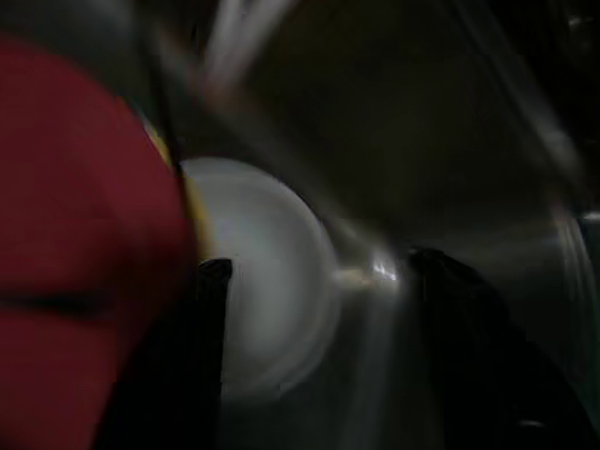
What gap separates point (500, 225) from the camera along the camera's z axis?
430mm

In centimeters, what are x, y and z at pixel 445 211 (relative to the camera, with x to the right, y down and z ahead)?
(12.2, -1.2, 44.0)

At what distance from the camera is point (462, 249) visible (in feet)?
1.462

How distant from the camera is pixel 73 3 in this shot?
290 mm

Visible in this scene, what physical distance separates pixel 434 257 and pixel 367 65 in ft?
0.874

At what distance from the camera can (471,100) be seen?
0.362 meters

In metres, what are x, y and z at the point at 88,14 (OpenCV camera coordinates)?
(-0.127, -0.126, 0.299)

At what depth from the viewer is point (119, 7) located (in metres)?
0.304

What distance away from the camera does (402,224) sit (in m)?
0.463

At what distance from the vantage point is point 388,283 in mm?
476

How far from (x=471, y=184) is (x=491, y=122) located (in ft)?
0.189

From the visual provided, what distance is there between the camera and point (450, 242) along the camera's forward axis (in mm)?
454

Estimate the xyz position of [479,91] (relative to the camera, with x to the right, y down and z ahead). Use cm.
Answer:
(12.4, -9.3, 35.7)

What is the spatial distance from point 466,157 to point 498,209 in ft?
0.187

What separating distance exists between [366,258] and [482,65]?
0.199m

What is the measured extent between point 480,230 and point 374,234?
0.091m

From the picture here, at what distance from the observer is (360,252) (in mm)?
472
